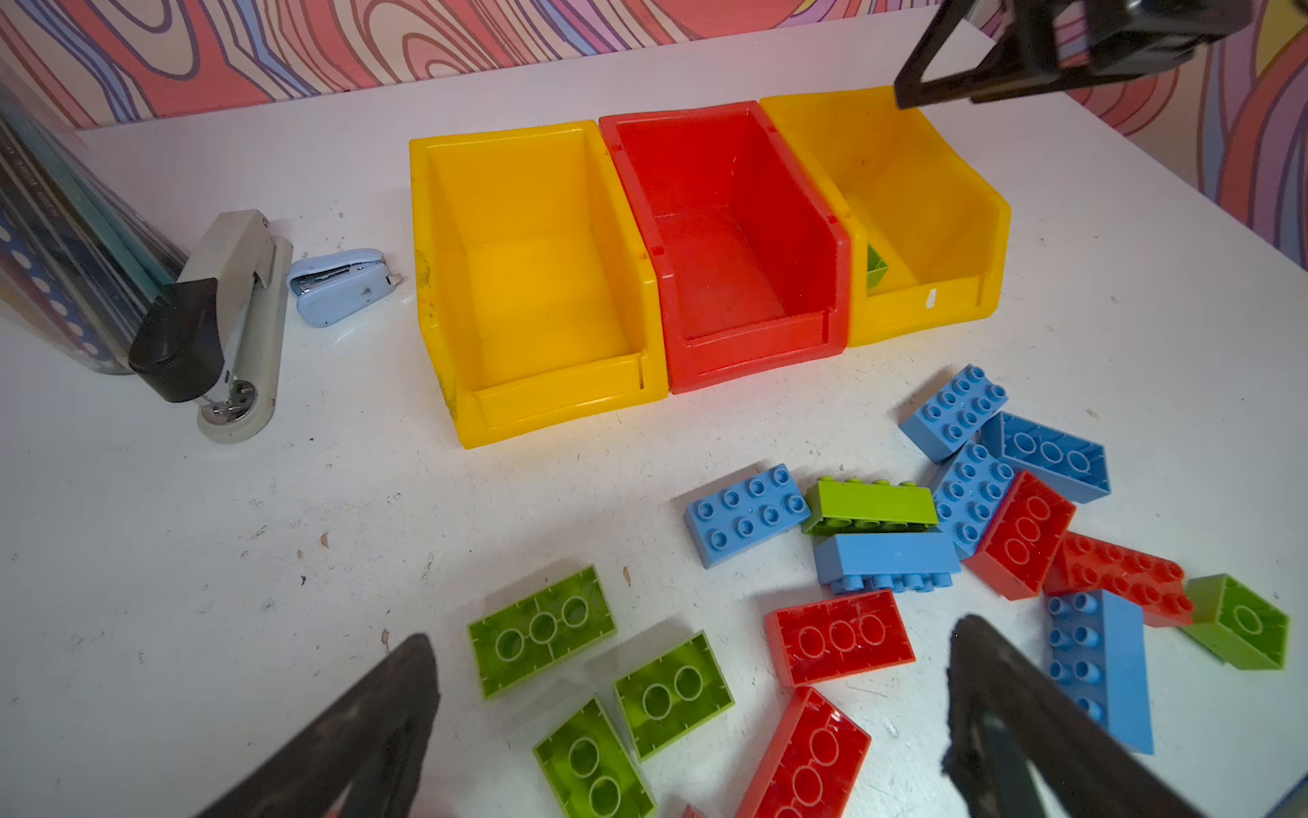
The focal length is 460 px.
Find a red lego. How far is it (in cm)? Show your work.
Location: (838, 637)
Endpoints: (771, 652), (902, 623)
Span in pixels = sqrt((902 - 771)**2 + (652 - 623)**2) = 134 px
Physical span ~ 7.0 cm
Distance = focal length * physical span / span in pixels = 460 * 7.0 / 134 = 24.0 cm
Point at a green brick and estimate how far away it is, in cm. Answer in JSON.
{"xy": [561, 620], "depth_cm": 22.5}
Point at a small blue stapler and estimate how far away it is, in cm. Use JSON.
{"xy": [338, 282], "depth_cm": 29.8}
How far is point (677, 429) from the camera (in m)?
0.296
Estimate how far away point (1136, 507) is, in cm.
29.4
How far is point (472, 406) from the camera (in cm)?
24.3
